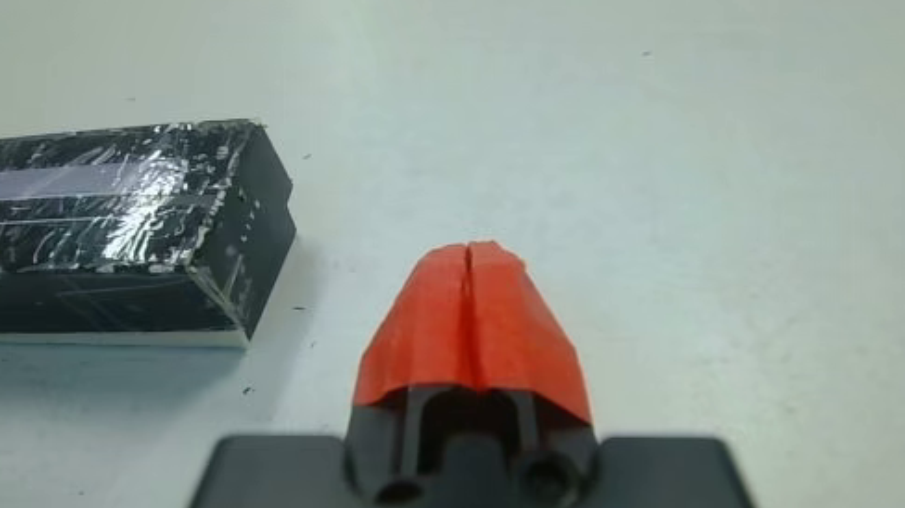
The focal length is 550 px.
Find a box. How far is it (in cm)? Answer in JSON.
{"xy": [58, 316], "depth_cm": 14.1}
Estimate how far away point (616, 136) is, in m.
0.20
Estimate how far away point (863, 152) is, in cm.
17.9
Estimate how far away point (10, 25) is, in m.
0.33
